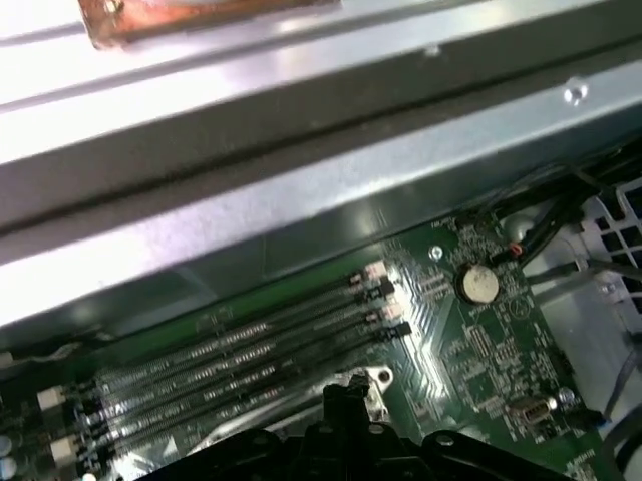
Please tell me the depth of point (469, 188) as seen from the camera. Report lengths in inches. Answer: It's about 6.8 in away.
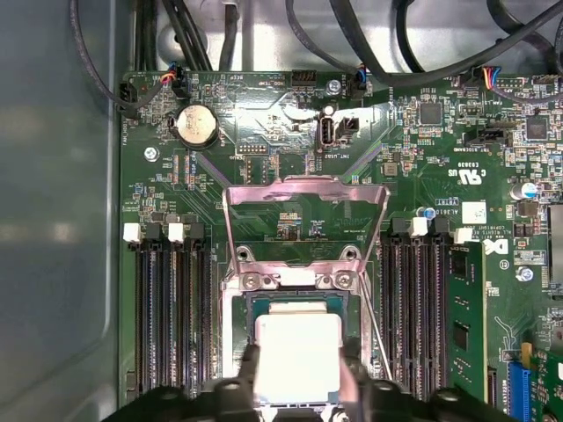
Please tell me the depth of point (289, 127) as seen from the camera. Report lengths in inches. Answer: It's about 7.2 in away.
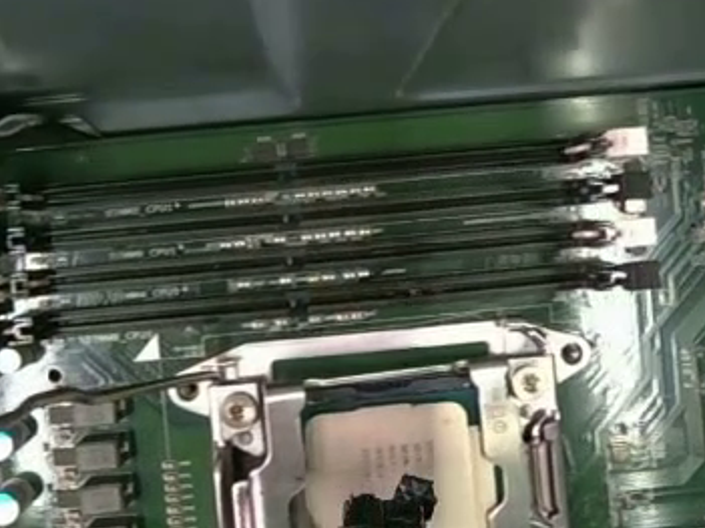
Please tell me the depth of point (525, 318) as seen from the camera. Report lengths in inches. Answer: It's about 7.8 in away.
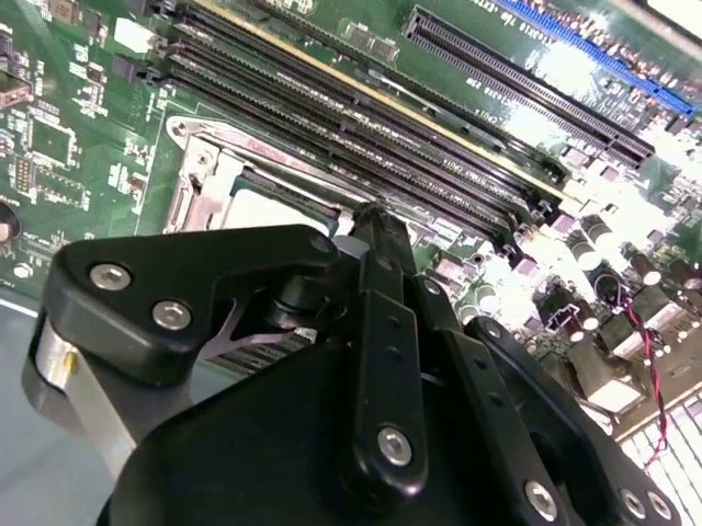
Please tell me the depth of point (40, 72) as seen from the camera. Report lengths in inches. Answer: It's about 6.1 in away.
